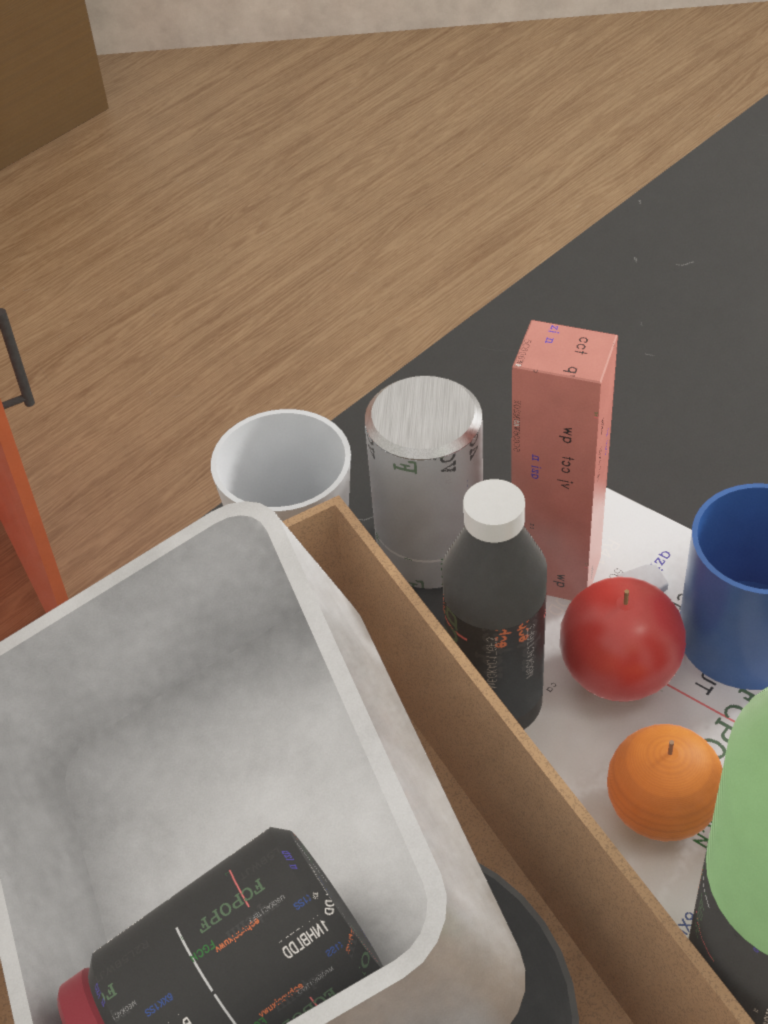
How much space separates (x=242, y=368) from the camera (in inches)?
93.05

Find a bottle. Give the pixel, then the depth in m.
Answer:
[499,597], 0.766 m

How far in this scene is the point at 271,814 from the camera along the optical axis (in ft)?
2.359

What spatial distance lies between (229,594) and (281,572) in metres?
0.028

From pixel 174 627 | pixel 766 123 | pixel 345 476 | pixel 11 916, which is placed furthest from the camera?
pixel 766 123

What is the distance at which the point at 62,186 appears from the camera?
2.705 metres

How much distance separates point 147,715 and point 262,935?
0.686 ft

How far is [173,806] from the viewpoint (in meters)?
0.744

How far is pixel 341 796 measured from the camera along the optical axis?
27.92 inches

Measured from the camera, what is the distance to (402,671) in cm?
83.9

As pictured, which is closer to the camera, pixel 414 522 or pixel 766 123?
pixel 414 522

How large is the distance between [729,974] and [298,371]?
178.7 centimetres

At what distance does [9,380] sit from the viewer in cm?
237.6

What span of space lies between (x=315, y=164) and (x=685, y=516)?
1879 mm

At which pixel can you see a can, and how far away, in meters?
[422,471], 0.847 meters

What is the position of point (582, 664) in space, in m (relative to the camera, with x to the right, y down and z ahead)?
(0.108, 0.083, 0.836)

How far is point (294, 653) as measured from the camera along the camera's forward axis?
765 mm

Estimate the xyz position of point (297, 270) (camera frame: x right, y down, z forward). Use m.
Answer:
(-0.142, -0.396, 2.513)
